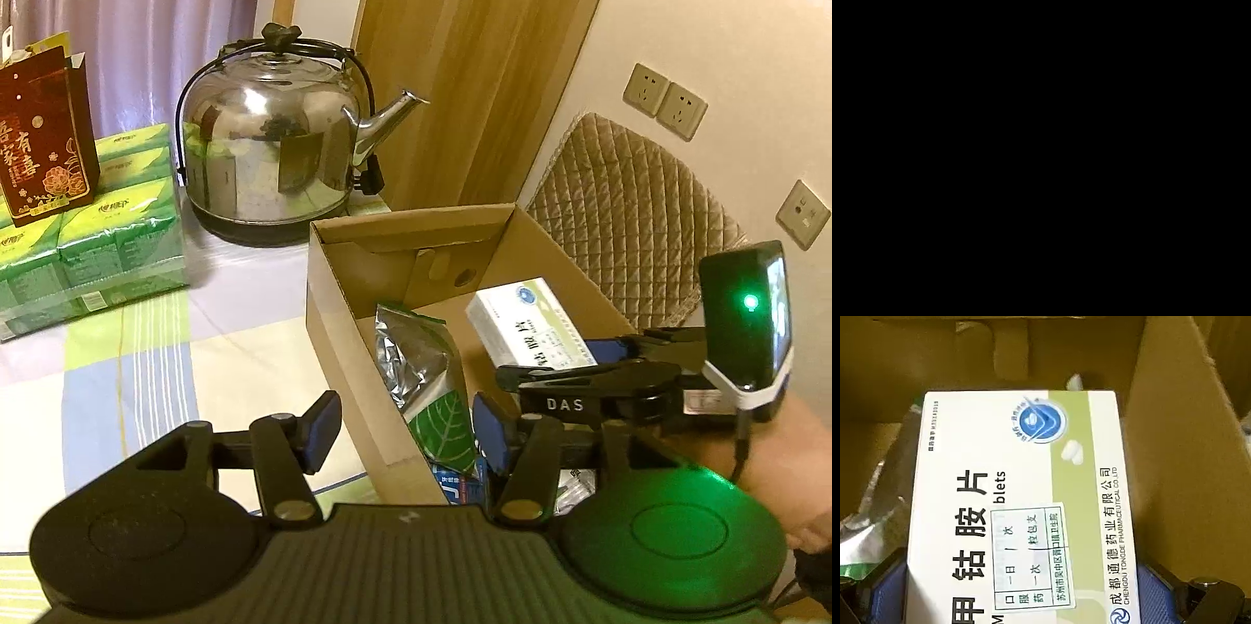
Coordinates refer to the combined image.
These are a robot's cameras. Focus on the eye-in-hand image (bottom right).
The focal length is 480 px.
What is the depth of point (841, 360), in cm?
27.4
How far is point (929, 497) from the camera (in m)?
0.139
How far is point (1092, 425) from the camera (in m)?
0.152
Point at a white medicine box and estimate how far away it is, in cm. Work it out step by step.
Pixel: (1022, 532)
Opposite edges: (908, 543), (1132, 546)
Size in pixels = sqrt((1132 - 908)**2 + (546 - 543)**2) = 224 px
True size ~ 6.3 cm
Depth = focal length * true size / size in pixels = 480 * 6.3 / 224 = 13.5 cm
